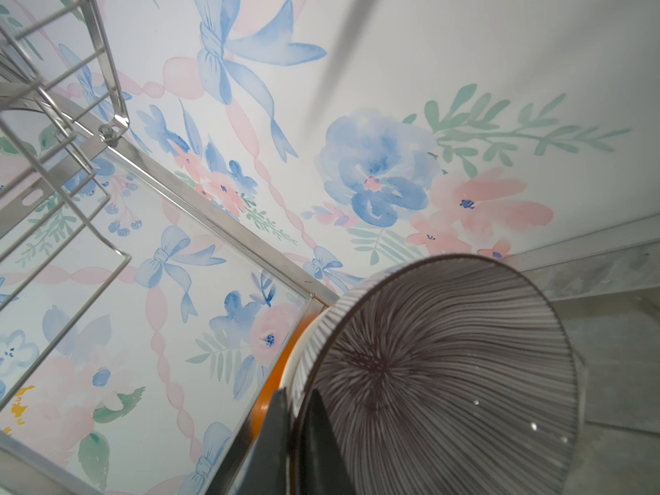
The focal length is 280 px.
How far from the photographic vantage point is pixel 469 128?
24.2 cm

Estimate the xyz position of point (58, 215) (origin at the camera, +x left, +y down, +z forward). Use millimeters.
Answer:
(568, -63, 515)

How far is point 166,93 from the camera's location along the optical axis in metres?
0.394

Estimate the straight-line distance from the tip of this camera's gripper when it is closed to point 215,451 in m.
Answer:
0.588

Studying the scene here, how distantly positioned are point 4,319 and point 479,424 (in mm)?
721

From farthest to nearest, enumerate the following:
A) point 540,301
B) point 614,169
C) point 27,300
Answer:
point 27,300 > point 614,169 > point 540,301

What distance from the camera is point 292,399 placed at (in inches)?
3.15

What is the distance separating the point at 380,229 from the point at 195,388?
478 mm

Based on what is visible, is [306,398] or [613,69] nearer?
[306,398]

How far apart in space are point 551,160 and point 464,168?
59 millimetres

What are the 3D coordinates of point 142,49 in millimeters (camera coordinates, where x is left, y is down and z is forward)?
(256, -253, 349)

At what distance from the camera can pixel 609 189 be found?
229mm

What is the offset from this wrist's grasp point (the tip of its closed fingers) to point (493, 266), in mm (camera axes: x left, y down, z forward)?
(-75, -44, 23)

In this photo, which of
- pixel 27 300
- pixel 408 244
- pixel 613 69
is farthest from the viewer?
pixel 27 300

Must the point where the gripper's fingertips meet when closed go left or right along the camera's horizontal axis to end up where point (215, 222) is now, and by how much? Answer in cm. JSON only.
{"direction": "left", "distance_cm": 7.0}

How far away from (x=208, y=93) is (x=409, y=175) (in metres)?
0.277

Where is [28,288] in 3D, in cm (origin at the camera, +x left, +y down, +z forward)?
(57.4, 7.2, 46.0)

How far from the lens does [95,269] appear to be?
0.519 m

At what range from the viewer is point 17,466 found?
0.115 m

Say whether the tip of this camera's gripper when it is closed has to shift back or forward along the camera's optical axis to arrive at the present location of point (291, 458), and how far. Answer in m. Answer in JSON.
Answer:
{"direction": "back", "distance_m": 0.028}

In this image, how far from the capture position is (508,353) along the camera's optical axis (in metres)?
0.130

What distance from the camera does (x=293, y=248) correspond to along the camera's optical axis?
585 millimetres

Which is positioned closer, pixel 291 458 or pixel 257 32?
pixel 291 458

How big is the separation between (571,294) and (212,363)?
58.6 centimetres

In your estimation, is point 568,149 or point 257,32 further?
point 257,32

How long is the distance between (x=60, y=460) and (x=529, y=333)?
69.3 centimetres

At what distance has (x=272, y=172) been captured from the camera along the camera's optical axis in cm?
41.6
